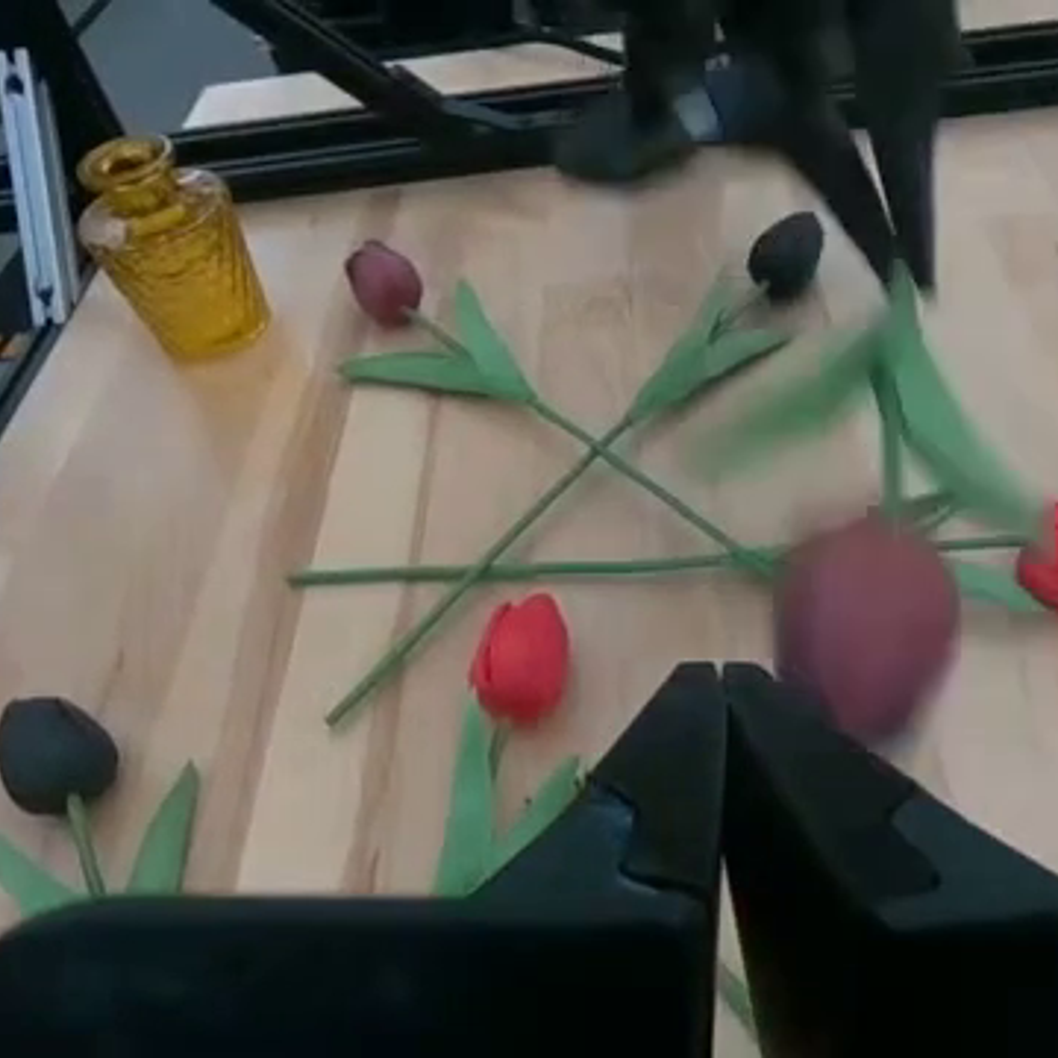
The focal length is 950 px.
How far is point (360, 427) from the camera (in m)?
0.45
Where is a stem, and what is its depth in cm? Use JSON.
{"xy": [74, 803], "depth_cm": 32.3}
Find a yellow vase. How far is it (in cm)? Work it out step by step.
Position in the image: (157, 230)
Edges: (117, 289), (230, 199)
Apparent size = √((230 - 117)² + (289 - 199)²) = 144 px
Physical size ≈ 7.1 cm
Distance from the camera = focal length · physical size / apparent size = 950 · 7.1 / 144 = 46.8 cm
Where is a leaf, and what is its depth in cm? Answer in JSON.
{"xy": [157, 868], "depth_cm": 31.2}
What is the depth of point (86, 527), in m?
0.43
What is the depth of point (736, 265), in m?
0.51
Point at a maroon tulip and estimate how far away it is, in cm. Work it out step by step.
Position in the image: (386, 283)
Edges: (352, 252), (410, 310)
Apparent size = √((410 - 352)² + (310 - 252)²) = 82 px
Physical size ≈ 4.3 cm
Distance from the camera = focal length · physical size / apparent size = 950 · 4.3 / 82 = 49.8 cm
